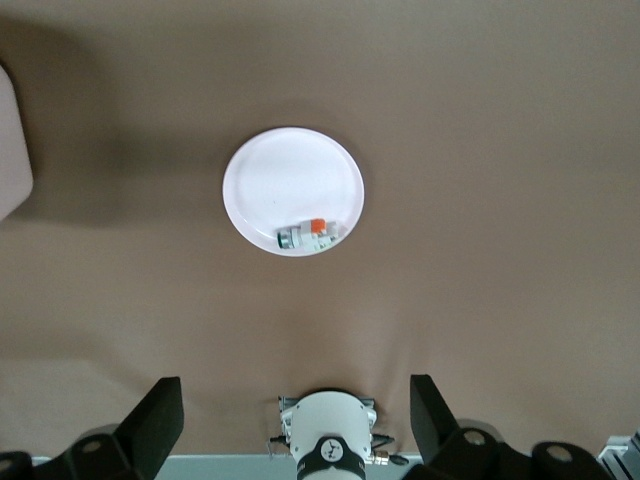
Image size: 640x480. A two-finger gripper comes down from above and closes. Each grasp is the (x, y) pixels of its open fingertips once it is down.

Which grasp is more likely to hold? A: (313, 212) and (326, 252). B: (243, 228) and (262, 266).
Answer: A

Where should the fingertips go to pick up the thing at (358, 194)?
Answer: [[299, 215], [314, 256]]

